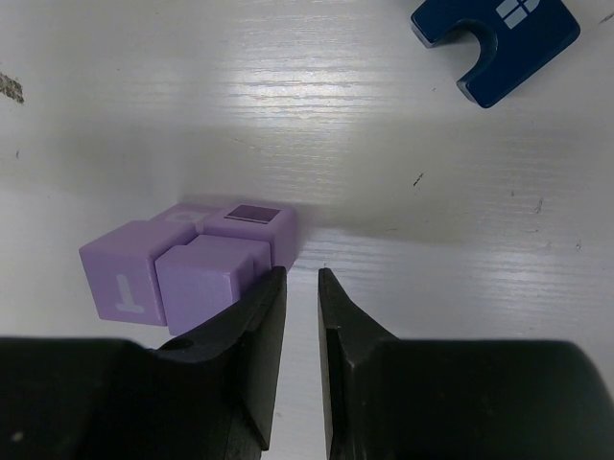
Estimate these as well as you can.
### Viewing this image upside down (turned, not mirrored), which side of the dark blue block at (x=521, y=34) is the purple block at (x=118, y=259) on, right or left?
right

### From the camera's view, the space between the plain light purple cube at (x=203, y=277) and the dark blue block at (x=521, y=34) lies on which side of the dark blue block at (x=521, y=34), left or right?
left

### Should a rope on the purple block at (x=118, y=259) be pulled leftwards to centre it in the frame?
no

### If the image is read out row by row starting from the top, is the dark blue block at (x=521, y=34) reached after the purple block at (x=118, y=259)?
no

